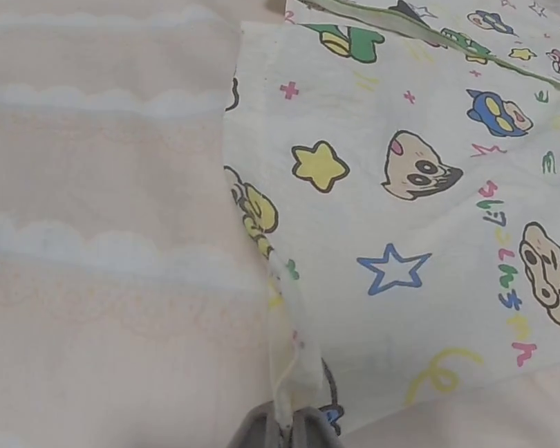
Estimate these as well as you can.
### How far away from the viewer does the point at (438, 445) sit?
104 mm

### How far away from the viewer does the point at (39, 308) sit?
106 mm

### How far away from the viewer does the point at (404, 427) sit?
105 mm

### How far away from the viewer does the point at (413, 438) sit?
104 mm

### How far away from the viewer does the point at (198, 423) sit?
99 mm

